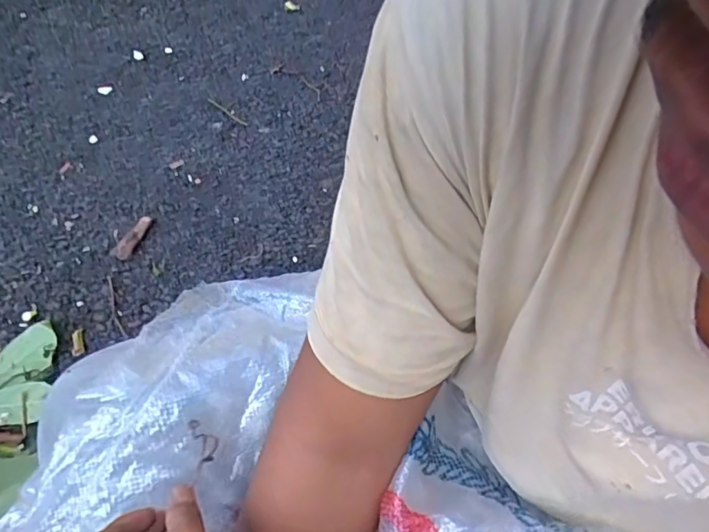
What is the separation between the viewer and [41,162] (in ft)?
2.54

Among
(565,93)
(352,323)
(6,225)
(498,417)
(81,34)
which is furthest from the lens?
(81,34)

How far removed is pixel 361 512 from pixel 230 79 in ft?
2.42

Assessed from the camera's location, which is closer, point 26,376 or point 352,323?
point 352,323

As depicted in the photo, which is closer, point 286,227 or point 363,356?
point 363,356

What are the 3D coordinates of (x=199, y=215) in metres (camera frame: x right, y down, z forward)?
(-0.224, -0.073, 0.733)

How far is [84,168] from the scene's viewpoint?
30.08 inches

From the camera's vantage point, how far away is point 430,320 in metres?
0.28

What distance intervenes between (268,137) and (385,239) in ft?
1.97

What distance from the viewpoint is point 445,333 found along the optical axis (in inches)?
11.25

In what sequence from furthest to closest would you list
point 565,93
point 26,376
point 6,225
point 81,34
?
point 81,34, point 6,225, point 26,376, point 565,93

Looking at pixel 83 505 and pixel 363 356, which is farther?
pixel 83 505

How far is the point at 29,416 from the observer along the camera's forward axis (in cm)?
59.3

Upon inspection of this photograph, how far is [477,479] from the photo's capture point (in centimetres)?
37.7

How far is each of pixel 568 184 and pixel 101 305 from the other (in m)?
0.63

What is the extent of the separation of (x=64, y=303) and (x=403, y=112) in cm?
61.3

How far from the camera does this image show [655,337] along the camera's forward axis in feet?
0.72

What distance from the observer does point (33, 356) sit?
62.5 cm

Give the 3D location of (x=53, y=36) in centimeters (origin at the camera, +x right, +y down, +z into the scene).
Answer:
(-53.1, -40.6, 90.0)

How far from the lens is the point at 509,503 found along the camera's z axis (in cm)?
36.2

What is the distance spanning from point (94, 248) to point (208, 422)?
0.43 m

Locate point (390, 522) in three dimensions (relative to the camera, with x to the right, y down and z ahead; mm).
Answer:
(24, 172, 341)

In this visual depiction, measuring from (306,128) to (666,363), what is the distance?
0.68m
